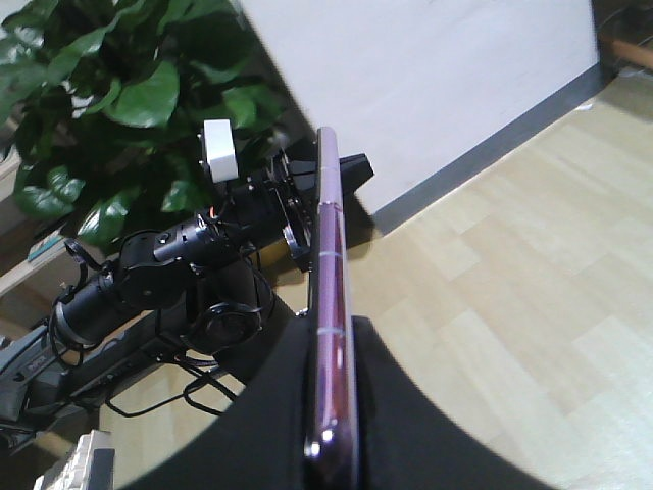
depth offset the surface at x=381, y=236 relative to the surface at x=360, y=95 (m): 0.37
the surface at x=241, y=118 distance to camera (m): 1.44
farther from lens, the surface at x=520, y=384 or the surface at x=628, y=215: surface at x=628, y=215
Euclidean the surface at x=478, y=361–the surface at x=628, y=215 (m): 0.60
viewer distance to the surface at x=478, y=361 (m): 1.31
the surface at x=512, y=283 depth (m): 1.44
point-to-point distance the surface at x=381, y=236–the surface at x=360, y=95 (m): 0.57
